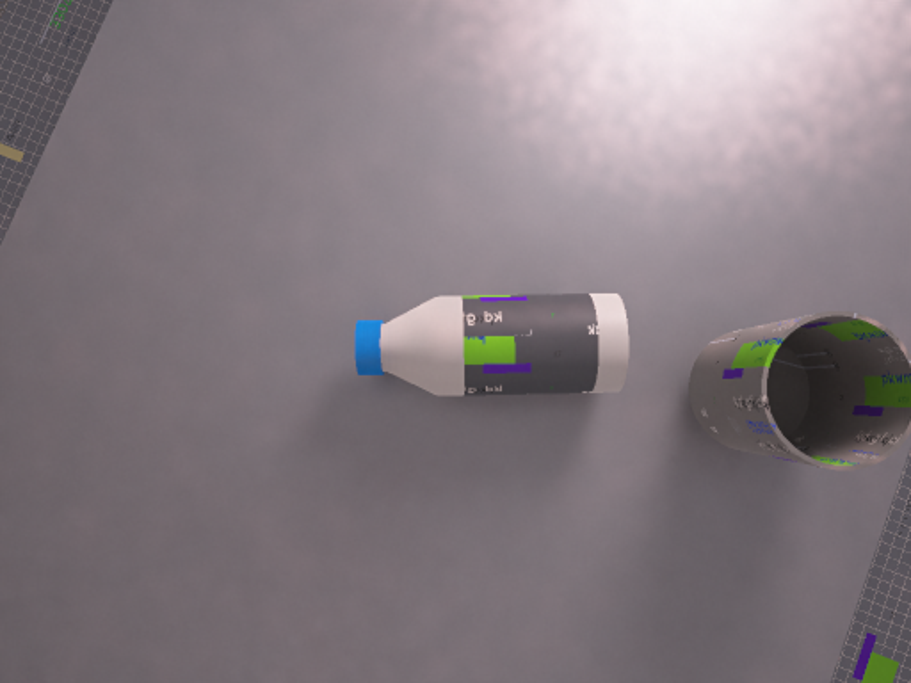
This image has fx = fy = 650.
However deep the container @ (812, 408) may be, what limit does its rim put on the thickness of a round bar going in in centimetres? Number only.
7
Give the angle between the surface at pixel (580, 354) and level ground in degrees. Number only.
17
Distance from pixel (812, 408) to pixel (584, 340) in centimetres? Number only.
15
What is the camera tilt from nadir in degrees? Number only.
4
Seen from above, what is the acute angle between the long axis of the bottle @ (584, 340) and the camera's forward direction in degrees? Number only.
84
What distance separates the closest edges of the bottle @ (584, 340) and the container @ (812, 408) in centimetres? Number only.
5
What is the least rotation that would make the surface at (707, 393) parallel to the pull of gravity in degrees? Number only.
0
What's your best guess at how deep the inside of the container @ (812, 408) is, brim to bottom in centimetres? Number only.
9
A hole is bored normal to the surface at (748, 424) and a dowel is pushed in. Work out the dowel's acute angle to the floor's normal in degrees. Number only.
90
